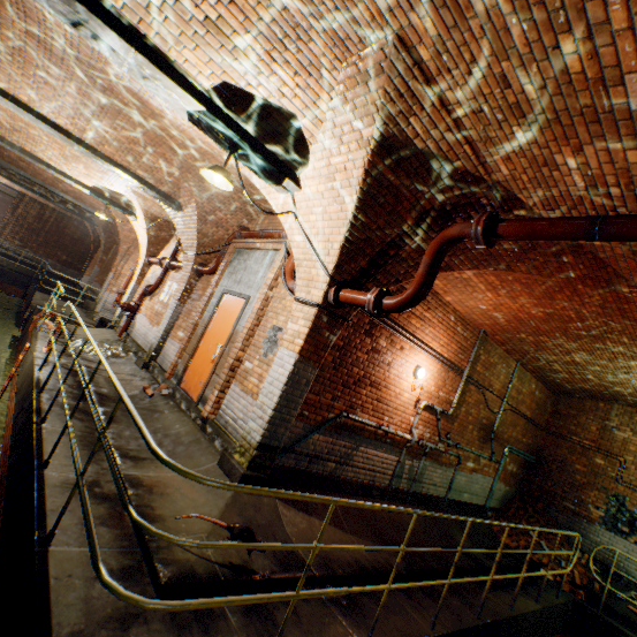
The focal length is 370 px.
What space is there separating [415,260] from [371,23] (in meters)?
2.96

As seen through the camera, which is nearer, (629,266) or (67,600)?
(67,600)

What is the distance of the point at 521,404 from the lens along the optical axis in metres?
10.3

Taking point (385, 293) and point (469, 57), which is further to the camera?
point (385, 293)

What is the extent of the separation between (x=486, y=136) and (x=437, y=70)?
798mm

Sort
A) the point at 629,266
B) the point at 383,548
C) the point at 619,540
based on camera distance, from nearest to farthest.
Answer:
the point at 383,548 < the point at 629,266 < the point at 619,540

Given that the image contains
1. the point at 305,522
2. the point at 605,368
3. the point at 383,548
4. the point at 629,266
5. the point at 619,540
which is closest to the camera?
the point at 383,548

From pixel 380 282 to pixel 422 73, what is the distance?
277 cm

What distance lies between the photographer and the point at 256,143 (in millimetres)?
4487

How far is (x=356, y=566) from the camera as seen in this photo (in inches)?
188

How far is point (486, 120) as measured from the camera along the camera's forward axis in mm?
3194

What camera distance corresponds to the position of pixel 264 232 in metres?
7.39

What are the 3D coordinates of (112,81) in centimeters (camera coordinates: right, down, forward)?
(-301, -347, 532)

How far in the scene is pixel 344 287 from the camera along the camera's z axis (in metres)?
5.02

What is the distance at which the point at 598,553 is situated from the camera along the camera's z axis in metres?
9.69

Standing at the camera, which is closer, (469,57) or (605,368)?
(469,57)

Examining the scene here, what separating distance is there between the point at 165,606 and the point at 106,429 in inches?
59.9

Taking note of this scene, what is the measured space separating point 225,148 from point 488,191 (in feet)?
10.8

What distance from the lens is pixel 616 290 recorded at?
4.89 metres

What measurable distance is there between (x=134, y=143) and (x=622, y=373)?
1118 centimetres

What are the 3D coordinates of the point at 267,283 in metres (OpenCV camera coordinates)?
(-0.89, -0.62, 6.49)

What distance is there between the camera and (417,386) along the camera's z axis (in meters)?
7.21

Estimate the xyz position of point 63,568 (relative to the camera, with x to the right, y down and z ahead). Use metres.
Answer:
(-1.97, 1.93, 2.90)
